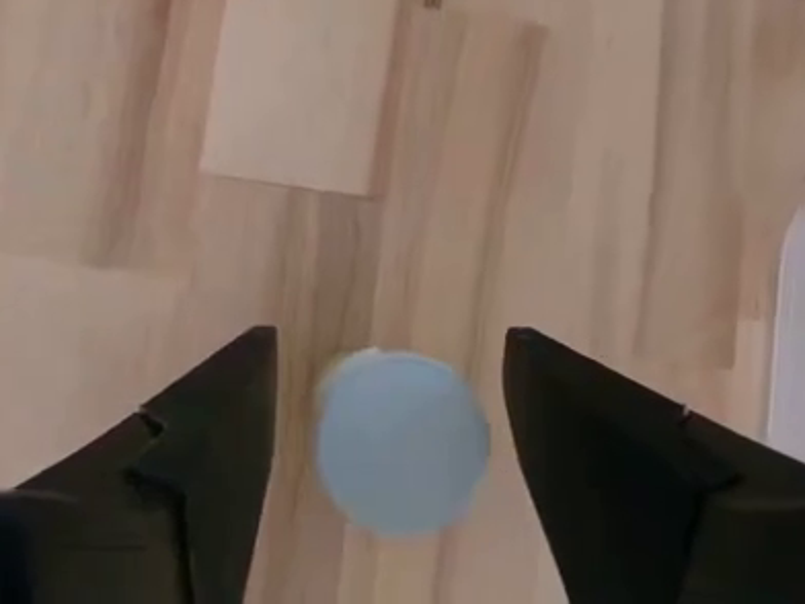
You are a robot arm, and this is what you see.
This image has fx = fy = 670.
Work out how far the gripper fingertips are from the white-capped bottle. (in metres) 0.016m.
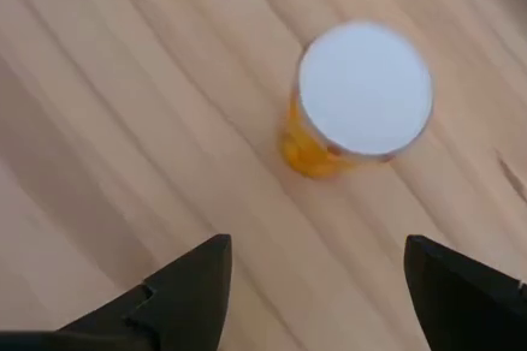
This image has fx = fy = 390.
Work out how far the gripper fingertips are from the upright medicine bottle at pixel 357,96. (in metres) 0.050m.
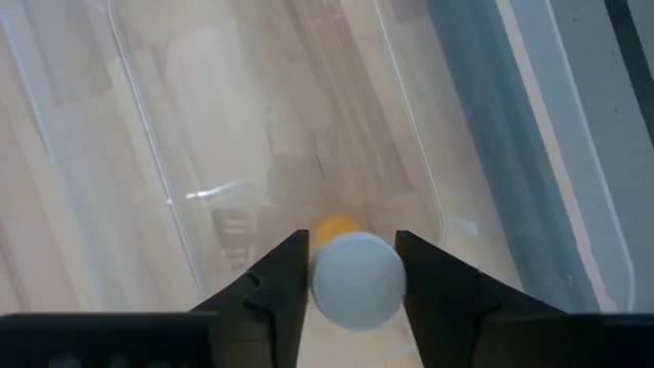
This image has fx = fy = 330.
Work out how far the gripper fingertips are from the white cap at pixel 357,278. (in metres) 0.025m.
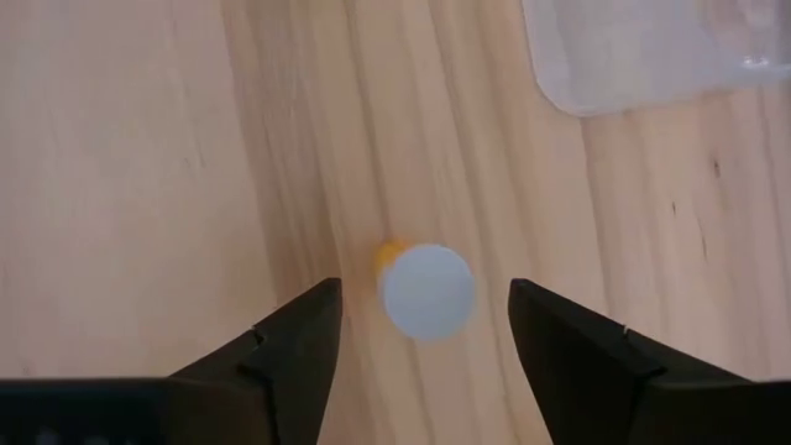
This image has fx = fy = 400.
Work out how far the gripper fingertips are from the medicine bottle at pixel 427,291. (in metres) 0.002m.
